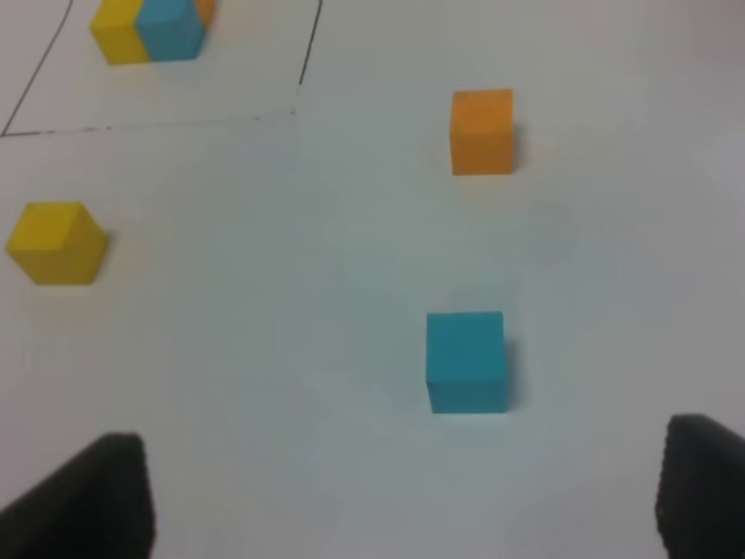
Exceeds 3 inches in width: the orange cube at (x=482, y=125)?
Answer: no
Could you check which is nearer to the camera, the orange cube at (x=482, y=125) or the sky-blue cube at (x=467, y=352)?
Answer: the sky-blue cube
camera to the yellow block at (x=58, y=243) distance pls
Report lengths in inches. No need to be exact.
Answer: ~17 inches
